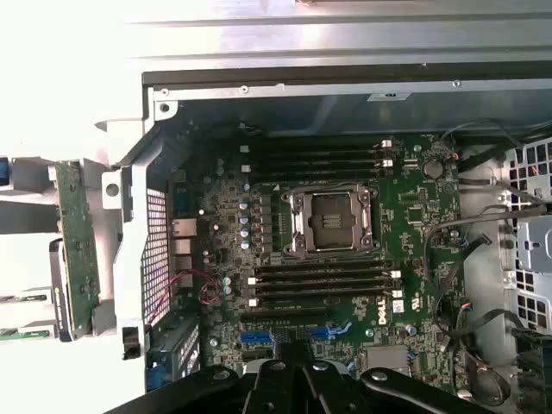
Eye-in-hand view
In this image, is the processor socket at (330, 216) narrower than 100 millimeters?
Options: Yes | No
Yes
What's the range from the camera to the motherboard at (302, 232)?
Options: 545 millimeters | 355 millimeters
355 millimeters
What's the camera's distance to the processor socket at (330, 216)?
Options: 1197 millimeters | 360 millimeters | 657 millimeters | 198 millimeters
360 millimeters
